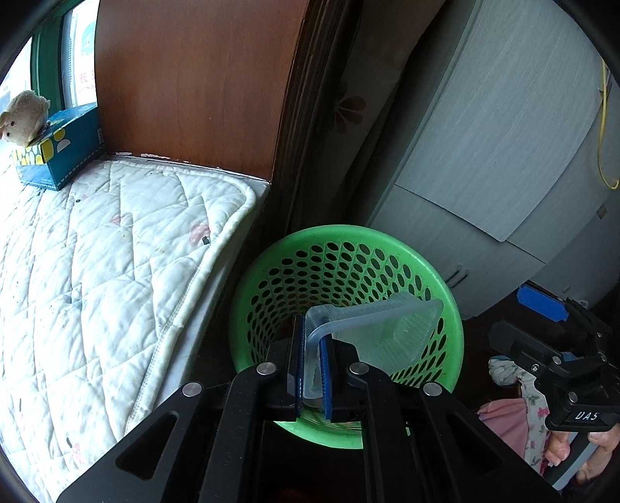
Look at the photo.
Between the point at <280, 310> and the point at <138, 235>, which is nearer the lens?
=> point at <138, 235>
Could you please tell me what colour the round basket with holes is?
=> The round basket is bright green.
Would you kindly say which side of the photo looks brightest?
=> The left side
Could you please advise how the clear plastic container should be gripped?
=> Gently, by its thin rim
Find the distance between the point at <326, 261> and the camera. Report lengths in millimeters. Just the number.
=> 354
